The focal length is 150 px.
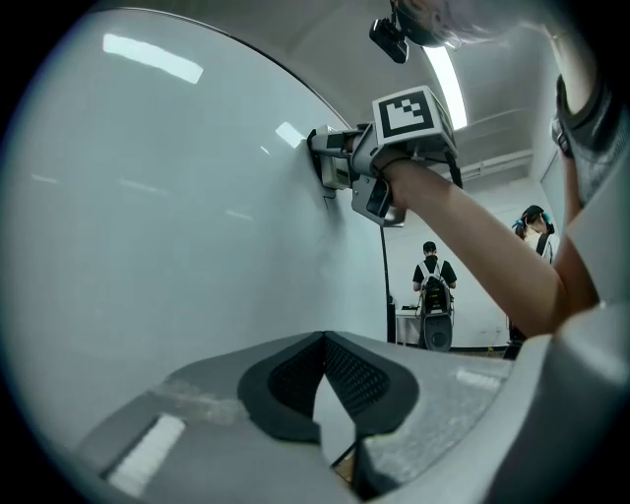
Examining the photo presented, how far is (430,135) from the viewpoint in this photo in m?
0.096

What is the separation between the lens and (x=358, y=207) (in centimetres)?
18.4

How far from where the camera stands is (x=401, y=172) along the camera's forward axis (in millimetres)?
144

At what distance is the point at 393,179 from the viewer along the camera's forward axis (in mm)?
154

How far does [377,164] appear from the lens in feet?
0.491

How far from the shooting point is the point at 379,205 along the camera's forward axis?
0.567 feet

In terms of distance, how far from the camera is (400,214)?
186 millimetres

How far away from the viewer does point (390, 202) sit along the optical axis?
0.171 meters

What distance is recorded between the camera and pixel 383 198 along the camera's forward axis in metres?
0.170
